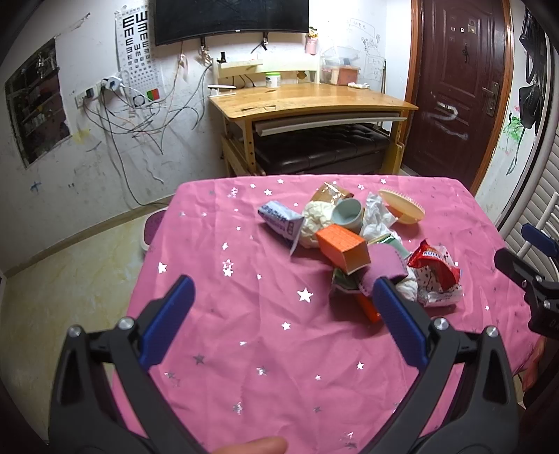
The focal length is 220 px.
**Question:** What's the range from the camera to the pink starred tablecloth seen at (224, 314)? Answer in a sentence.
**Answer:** It's roughly 0.188 metres from the lens.

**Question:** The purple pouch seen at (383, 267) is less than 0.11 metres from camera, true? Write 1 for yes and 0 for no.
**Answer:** 0

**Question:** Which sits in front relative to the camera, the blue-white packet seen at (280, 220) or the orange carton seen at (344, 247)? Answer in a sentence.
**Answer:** I'd say the orange carton.

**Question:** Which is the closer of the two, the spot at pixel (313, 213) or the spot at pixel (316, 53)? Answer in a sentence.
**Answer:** It looks like the spot at pixel (313, 213) is nearer.

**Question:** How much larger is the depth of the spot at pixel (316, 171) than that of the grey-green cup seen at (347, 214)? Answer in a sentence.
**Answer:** The spot at pixel (316, 171) is farther by 0.848 metres.

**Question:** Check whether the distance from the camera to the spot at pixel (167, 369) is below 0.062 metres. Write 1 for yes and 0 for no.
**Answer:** 0

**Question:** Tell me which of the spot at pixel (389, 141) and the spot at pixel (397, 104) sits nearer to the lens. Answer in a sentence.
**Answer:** I'd say the spot at pixel (397, 104).

